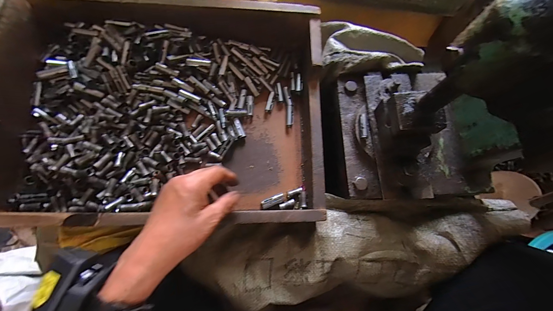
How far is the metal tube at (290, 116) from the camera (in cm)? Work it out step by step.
Opposite edges: (290, 105), (289, 127)
Actual span ≈ 3.9 cm
Span in the image = √((290 − 289)² + (127 − 105)²) = 22 px
Focal length ≈ 230 px
Distance from the camera = focal length × actual span / span in the image = 230 × 3.9 / 22 = 40.8 cm
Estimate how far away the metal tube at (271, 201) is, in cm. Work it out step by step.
Opposite edges: (260, 207), (285, 196)
Actual span ≈ 4.3 cm
Span in the image = √((285 − 260)² + (207 − 196)²) = 27 px
Distance from the camera = focal length × actual span / span in the image = 230 × 4.3 / 27 = 36.6 cm
